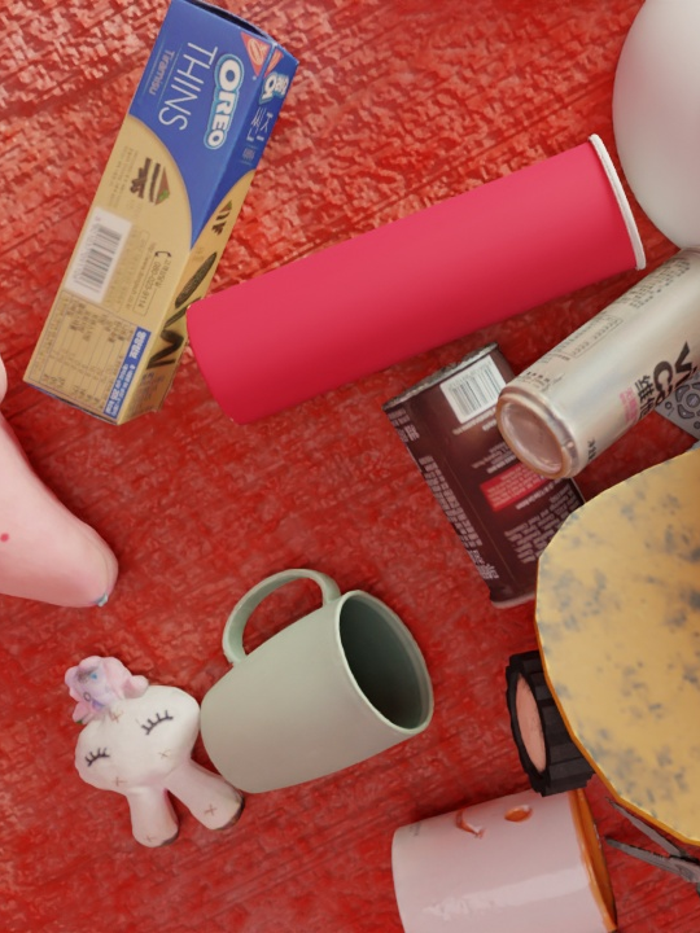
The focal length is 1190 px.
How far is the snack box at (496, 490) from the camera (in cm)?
61.4
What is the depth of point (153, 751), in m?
0.645
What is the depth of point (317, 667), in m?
0.596
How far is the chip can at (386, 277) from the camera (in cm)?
59.7
